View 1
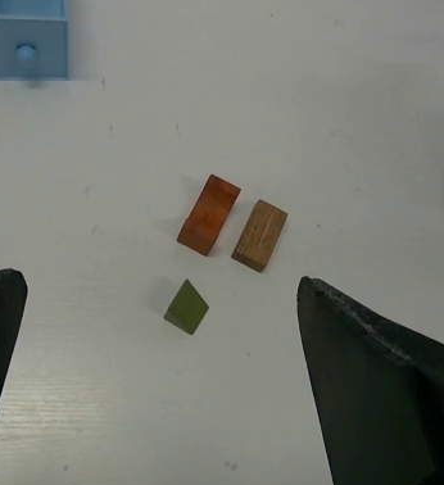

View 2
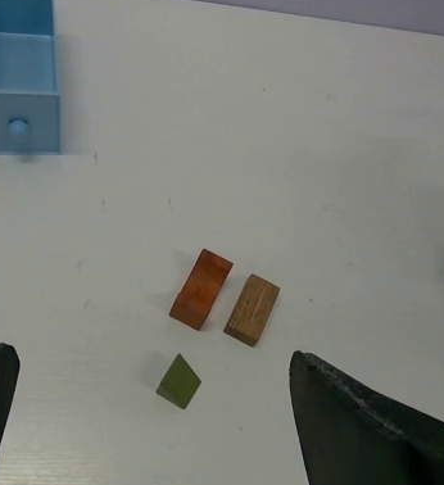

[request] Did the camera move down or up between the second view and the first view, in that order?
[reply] Down
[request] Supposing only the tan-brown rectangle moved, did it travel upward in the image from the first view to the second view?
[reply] No
